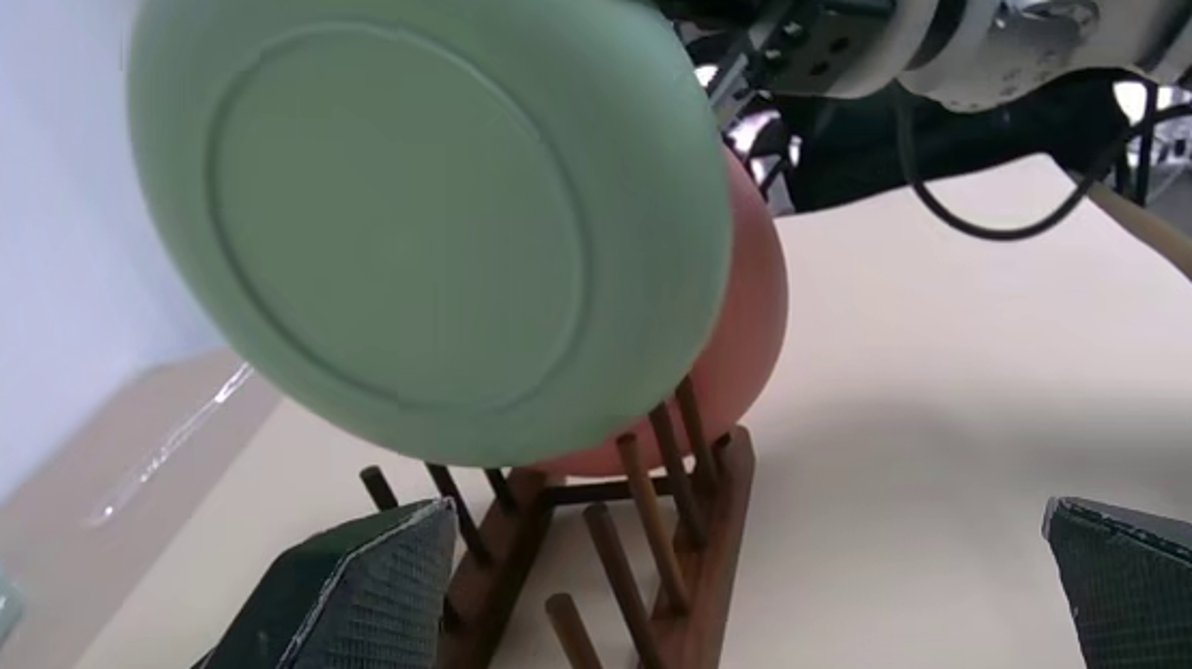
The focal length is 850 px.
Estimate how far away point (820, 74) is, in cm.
25.7
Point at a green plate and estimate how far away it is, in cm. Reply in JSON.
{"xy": [431, 164], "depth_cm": 22.2}
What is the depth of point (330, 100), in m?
0.218
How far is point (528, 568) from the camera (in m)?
0.382
